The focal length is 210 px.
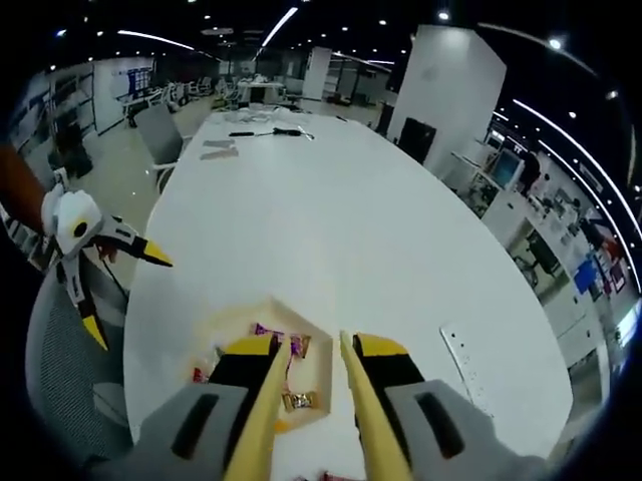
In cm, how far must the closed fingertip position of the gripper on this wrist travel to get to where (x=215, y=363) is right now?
21.6

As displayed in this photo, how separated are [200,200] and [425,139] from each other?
259.4cm

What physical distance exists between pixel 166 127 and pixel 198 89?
19.171ft

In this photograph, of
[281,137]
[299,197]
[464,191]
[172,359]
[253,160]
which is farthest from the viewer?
[464,191]

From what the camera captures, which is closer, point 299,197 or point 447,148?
point 299,197

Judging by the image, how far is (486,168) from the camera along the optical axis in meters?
1.69

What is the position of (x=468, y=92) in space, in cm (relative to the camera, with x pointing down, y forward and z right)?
(-189.5, 161.7, 190.4)

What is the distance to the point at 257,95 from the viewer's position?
4152 mm

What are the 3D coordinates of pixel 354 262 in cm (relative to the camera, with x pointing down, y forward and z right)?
(4.0, 43.8, 7.7)

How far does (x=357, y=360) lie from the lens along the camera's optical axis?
0.261 feet

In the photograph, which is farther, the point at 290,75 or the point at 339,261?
the point at 290,75

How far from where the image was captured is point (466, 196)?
2357mm

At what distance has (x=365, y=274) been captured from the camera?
1.379ft

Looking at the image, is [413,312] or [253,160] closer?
[413,312]

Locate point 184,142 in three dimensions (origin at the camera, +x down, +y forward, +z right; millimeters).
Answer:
(-767, 1246, -1020)

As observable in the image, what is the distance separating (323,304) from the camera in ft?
1.16

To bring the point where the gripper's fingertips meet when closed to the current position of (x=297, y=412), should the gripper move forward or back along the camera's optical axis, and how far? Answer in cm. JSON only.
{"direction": "forward", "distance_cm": 8.6}

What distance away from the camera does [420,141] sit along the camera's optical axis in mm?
2168

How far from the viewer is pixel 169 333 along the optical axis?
25.3 centimetres

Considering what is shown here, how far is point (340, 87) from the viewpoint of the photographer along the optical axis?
16.301 ft

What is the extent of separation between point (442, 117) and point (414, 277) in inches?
102.23

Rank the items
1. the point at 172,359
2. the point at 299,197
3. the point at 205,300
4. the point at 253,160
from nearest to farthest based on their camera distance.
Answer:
1. the point at 172,359
2. the point at 205,300
3. the point at 299,197
4. the point at 253,160

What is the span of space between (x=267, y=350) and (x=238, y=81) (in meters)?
6.54

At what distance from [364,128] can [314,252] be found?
1353mm

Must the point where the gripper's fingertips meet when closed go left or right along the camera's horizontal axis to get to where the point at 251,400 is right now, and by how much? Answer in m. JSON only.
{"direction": "left", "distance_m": 0.034}

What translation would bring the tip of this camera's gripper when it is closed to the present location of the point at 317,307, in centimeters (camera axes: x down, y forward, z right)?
(5.4, 22.2, -1.2)

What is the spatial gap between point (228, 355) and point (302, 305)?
0.28 metres
